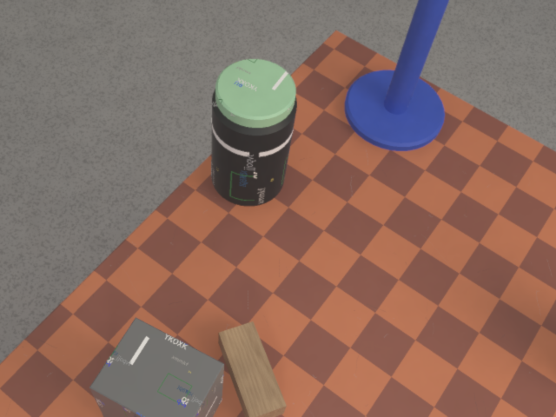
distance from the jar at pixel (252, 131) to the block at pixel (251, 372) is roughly 212 mm
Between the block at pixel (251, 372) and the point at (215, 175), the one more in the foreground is the block at pixel (251, 372).
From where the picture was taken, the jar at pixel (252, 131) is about 600 mm away.
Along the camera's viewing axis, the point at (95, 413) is 582 mm out.
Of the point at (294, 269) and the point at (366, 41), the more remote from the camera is the point at (366, 41).
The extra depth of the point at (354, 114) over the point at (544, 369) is 127 mm.
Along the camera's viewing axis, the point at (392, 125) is 766 mm out.
